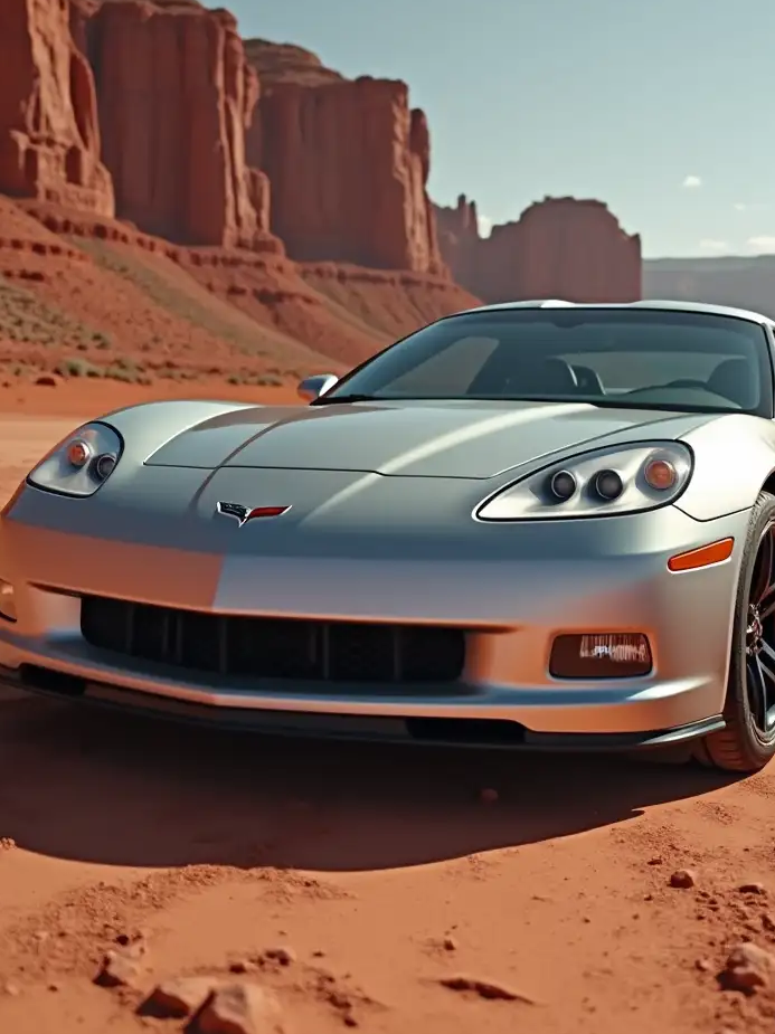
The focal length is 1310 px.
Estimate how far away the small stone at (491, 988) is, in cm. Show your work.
Endpoints: (440, 979), (533, 1002)
Real size: about 16.0 cm
Size in pixels = sqrt((533 - 440)^2 + (1002 - 979)^2) = 96 px
Distance = focal length * real size / size in pixels = 1310 * 16.0 / 96 = 218.3 cm
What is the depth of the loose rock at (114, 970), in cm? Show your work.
Endpoints: (98, 970), (141, 969)
Real size: about 7.3 cm
Size in pixels = sqrt((141 - 98)^2 + (970 - 969)^2) = 43 px
Distance = focal length * real size / size in pixels = 1310 * 7.3 / 43 = 222.4 cm
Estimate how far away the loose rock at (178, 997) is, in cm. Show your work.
Endpoints: (140, 1003), (210, 996)
Real size: about 11.2 cm
Size in pixels = sqrt((210 - 140)^2 + (1003 - 996)^2) = 70 px
Distance = focal length * real size / size in pixels = 1310 * 11.2 / 70 = 209.6 cm
